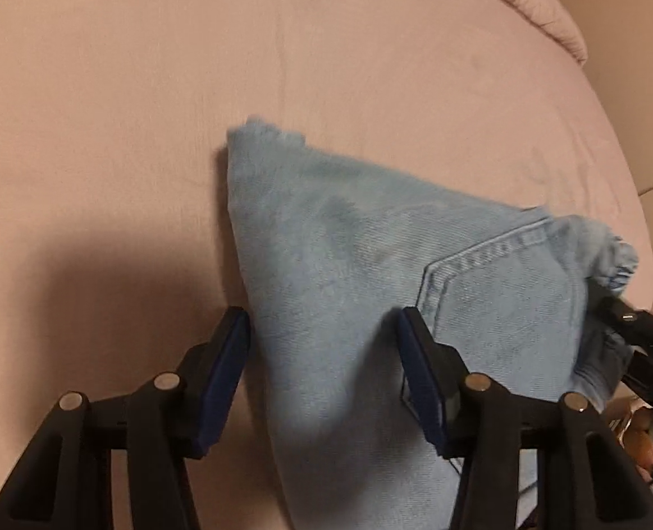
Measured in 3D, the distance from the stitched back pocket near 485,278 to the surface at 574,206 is twenty-six centimetres.
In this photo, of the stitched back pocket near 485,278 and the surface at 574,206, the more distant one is the surface at 574,206.
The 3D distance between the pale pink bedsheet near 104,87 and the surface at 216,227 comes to nine centimetres.
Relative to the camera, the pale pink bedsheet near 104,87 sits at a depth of eleven centimetres.
